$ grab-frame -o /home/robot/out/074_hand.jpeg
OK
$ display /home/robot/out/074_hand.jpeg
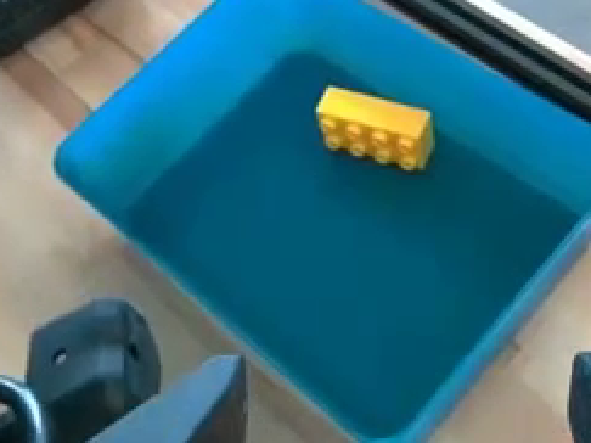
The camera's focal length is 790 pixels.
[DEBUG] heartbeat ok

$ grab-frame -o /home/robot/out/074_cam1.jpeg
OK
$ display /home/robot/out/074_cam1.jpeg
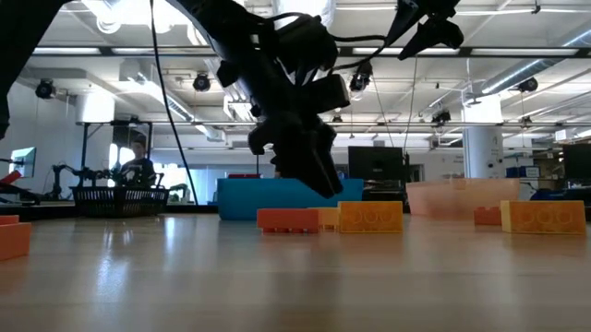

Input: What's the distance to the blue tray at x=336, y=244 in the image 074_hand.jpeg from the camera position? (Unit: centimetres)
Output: 45.1 cm
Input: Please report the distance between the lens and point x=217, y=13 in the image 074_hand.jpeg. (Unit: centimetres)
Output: 47.8 cm
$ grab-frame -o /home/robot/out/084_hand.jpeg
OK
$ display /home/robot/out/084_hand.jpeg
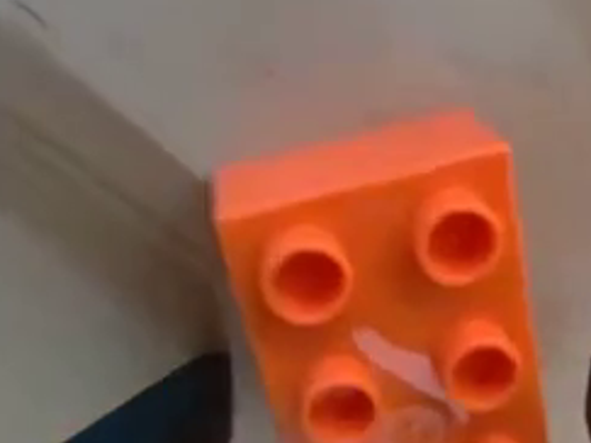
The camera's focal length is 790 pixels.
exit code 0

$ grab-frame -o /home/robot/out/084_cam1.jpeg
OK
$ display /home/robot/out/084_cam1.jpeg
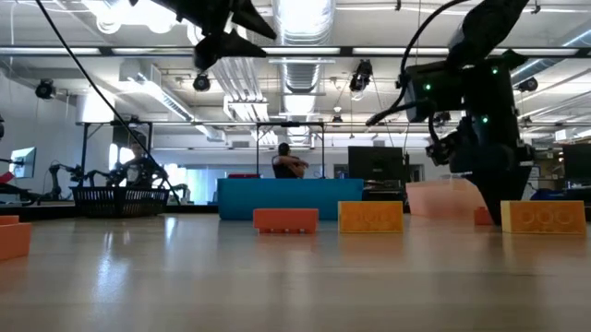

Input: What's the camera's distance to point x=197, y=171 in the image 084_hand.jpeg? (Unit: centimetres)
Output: 10.0 cm
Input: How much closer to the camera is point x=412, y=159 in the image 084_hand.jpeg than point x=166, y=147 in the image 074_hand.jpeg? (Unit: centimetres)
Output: 41.6 cm
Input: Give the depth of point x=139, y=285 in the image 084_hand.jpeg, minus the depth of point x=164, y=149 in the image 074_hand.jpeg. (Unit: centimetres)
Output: -39.5 cm
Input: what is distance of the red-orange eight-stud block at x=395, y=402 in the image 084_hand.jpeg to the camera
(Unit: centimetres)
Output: 8.9 cm
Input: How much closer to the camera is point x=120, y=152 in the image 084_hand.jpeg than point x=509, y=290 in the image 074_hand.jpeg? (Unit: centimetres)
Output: 31.2 cm
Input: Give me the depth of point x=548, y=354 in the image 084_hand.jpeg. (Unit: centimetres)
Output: 11.2 cm
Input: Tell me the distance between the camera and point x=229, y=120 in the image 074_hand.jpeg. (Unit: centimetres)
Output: 51.3 cm
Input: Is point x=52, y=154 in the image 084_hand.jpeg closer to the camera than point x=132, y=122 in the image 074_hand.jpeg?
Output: yep
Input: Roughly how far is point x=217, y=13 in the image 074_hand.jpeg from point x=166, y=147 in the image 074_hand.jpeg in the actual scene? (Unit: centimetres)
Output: 8.6 cm
